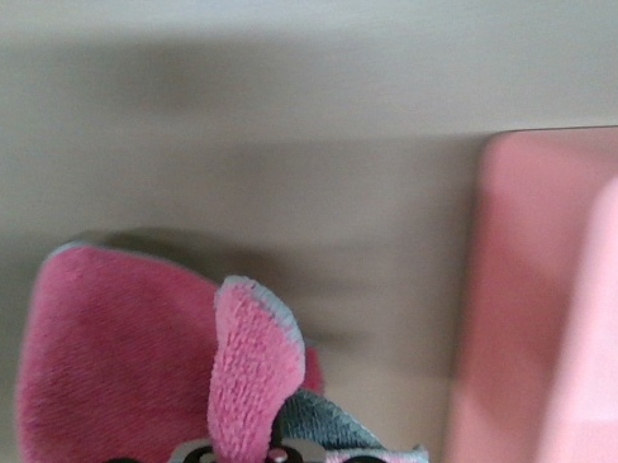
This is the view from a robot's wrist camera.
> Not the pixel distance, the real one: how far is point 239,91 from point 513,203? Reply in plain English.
The actual distance between point 239,91 and point 513,203 is close to 13.0 cm.
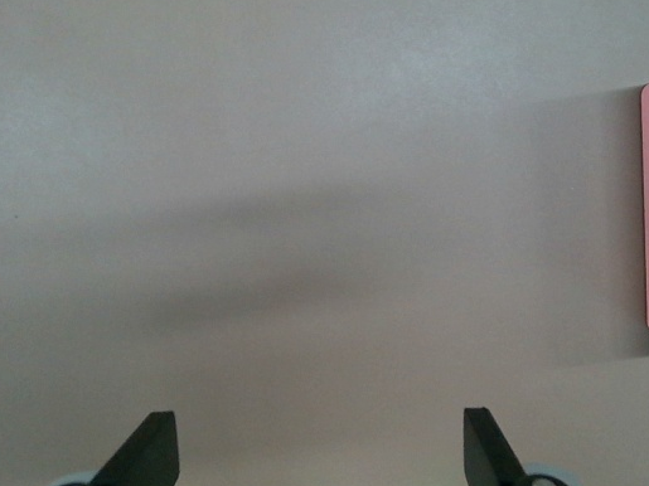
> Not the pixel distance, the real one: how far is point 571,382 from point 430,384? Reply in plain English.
The actual distance between point 571,382 and point 430,384 is close to 18.2 cm.
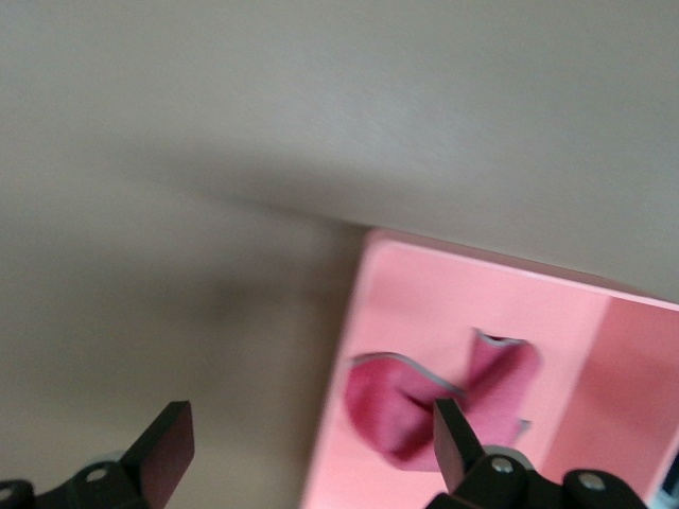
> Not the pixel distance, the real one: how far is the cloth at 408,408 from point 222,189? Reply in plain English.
The actual distance between the cloth at 408,408 and point 222,189 is close to 24.0 cm.
